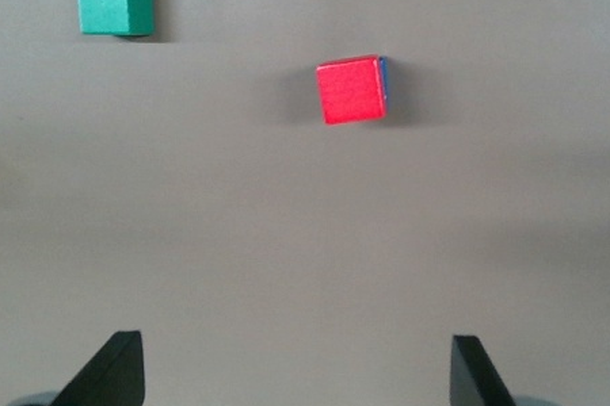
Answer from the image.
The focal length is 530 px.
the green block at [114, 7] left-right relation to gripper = left
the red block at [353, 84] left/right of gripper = right
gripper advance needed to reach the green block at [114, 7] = 0.332m
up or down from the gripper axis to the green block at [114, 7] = up
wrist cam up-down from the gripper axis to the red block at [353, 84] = 0.088m up
